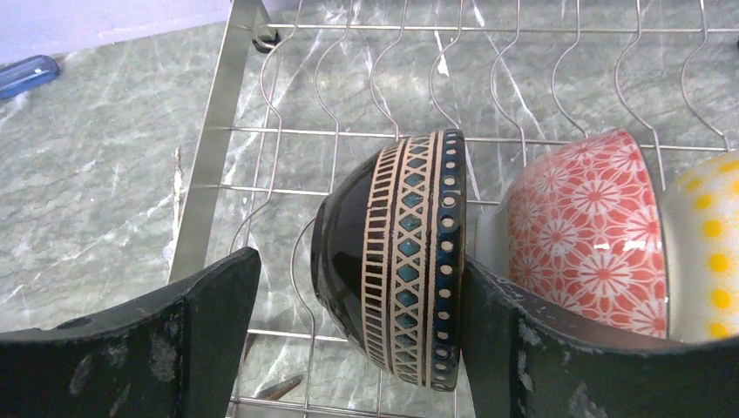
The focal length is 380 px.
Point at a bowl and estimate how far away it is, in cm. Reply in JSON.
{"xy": [389, 228], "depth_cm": 12.2}
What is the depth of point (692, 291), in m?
0.137
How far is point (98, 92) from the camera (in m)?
0.324
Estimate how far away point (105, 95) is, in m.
0.323
